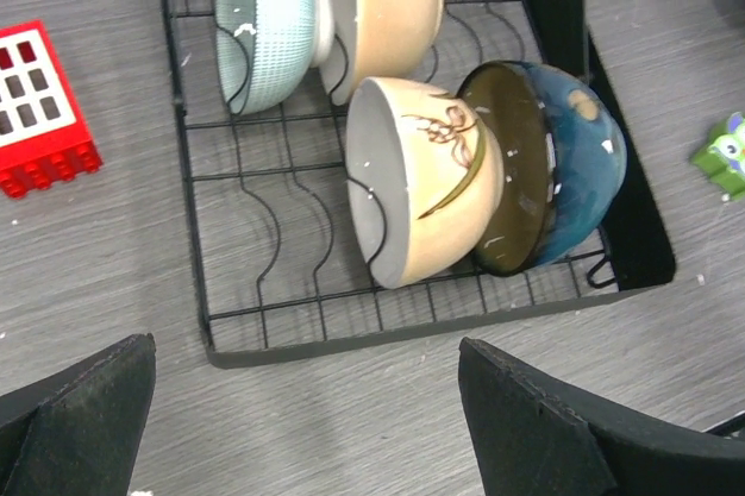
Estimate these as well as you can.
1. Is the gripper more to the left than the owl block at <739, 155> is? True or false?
True
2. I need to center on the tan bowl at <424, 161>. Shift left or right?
Right
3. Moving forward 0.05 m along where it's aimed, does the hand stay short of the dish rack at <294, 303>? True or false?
True
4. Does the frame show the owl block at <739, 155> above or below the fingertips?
Above
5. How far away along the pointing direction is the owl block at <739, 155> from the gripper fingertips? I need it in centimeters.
25.6 cm
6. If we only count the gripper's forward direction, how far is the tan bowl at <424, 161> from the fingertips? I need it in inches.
4.5 in
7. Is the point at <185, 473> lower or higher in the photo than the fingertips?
Lower
